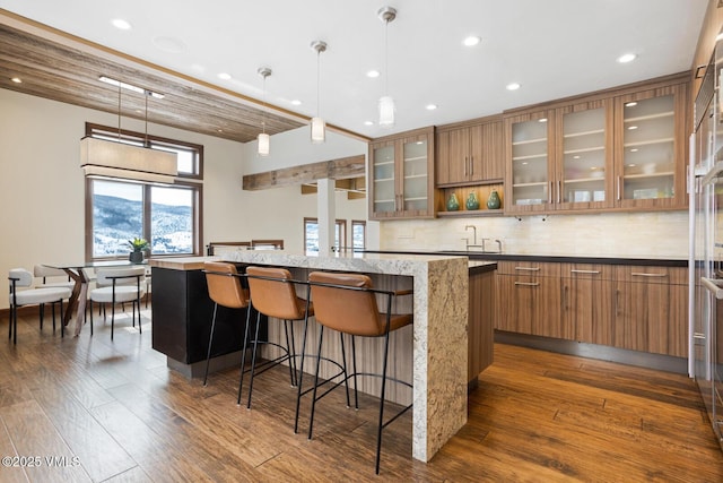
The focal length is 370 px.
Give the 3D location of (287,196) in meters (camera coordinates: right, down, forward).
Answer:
(-1.78, -1.09, 8.83)

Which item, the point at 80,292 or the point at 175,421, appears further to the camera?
the point at 80,292

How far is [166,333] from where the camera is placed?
2.94 meters

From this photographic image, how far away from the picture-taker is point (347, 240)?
10.6 meters

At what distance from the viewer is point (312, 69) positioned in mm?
3201

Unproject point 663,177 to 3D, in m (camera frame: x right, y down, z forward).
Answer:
(2.74, -0.58, 3.33)

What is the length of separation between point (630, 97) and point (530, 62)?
1201 mm

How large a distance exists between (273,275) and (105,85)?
14.0 feet

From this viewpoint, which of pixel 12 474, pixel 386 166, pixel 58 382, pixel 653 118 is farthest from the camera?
pixel 386 166

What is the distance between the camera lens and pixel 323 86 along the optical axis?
3557mm

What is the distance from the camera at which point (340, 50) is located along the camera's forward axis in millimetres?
2863

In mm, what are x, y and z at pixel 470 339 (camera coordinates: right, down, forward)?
(719, 648, 2420)

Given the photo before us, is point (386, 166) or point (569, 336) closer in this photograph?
point (569, 336)

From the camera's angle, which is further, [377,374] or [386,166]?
[386,166]

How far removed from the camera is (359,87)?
3.58 meters

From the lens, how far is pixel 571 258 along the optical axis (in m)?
3.40

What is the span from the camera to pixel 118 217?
609 cm

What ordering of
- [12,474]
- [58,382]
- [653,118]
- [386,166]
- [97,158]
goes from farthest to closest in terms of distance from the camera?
1. [386,166]
2. [97,158]
3. [653,118]
4. [58,382]
5. [12,474]

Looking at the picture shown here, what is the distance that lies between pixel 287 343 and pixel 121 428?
110 cm

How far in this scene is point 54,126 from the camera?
17.4ft

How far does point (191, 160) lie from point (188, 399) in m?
5.58

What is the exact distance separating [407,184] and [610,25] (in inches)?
112

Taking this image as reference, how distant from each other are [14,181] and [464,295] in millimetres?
6115
